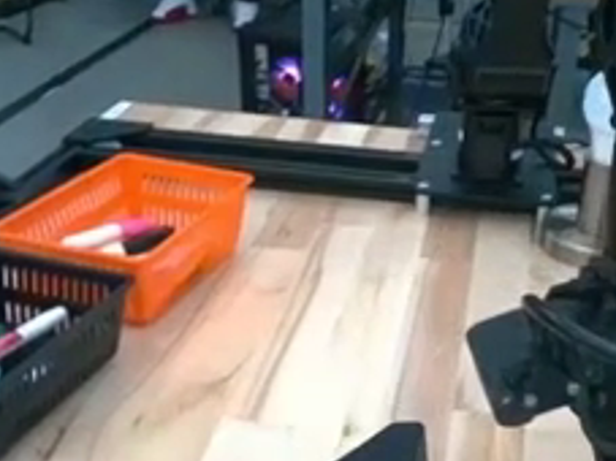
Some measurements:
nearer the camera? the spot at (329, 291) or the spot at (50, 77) spot at (329, 291)
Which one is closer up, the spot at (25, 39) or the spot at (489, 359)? spot at (489, 359)
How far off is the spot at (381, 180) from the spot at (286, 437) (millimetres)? 347
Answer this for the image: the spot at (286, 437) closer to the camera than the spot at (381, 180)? Yep
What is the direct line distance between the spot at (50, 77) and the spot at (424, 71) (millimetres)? 1544
